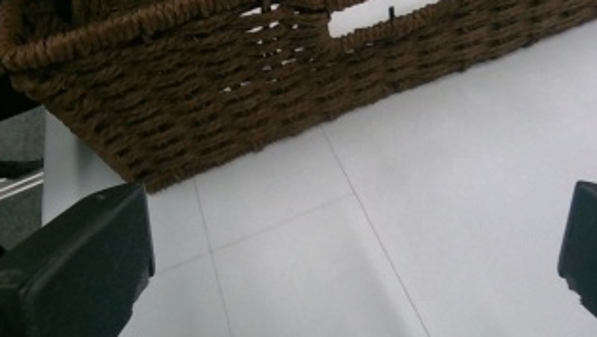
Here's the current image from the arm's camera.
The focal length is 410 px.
Query: What's the z-distance of the point at 171,16 from the camera in cm? Answer in a sentence.
Result: The point at 171,16 sits about 19 centimetres away.
Query: Is the point at 573,78 nearer the camera than the point at 74,78, or is it the reverse? Tell me briefly.
Result: The point at 74,78, by the look of it.
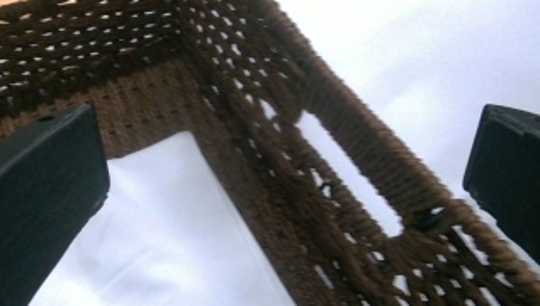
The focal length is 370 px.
Query: What's the z-distance of the point at 104,33 from the camera in cm? Answer in a sentence.
Result: The point at 104,33 sits about 26 centimetres away.
